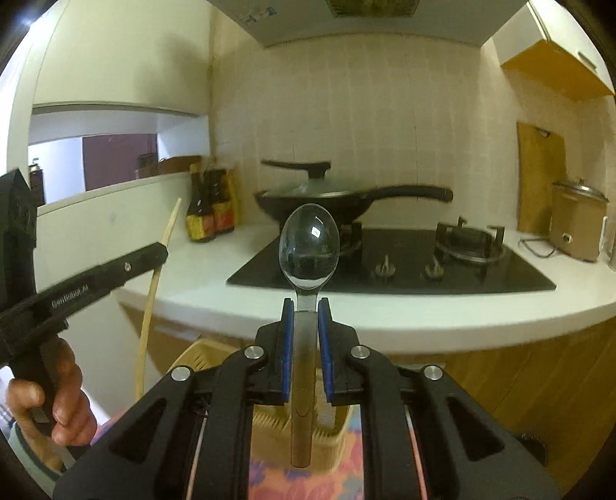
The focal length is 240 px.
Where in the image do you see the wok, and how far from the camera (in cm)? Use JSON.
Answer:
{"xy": [327, 196], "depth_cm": 45.1}

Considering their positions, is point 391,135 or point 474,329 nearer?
point 474,329

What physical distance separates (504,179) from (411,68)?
0.548m

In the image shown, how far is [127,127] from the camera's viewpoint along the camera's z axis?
634 millimetres

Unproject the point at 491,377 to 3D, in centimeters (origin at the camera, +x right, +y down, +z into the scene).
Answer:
(37.6, 26.0, 31.7)

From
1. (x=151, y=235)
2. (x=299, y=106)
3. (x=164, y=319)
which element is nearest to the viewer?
(x=164, y=319)

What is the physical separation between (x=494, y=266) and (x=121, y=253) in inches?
37.41

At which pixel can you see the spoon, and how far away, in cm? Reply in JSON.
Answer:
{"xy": [309, 246], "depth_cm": 13.0}

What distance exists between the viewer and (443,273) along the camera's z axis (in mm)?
400

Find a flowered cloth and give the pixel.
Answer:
(308, 485)

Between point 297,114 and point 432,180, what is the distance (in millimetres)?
547

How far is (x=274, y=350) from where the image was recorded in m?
0.083

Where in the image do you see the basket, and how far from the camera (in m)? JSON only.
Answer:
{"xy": [270, 431], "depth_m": 0.154}

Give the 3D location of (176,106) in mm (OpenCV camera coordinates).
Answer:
(-474, -520, 641)

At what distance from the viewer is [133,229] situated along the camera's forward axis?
1.783ft

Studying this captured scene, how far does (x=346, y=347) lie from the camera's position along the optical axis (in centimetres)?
8.5

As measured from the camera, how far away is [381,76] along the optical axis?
649 mm

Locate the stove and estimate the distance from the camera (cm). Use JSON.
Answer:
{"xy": [404, 265], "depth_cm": 47.4}

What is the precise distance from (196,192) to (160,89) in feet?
1.348

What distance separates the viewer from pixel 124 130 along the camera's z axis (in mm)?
660

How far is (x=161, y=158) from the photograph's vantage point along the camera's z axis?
0.939m

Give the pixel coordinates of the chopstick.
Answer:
[154,289]
